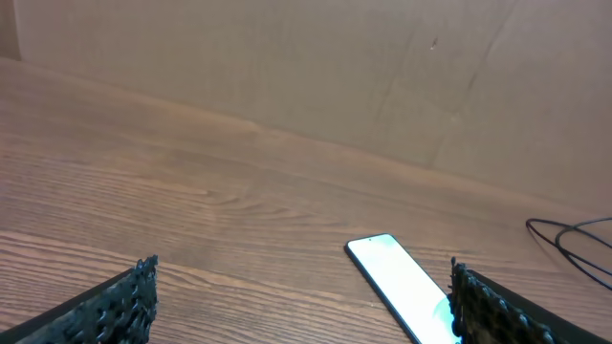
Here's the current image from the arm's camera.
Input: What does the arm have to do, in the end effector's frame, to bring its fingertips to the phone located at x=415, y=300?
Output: Right by 114mm, down by 189mm, forward by 160mm.
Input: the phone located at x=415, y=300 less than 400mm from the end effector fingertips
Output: Yes.
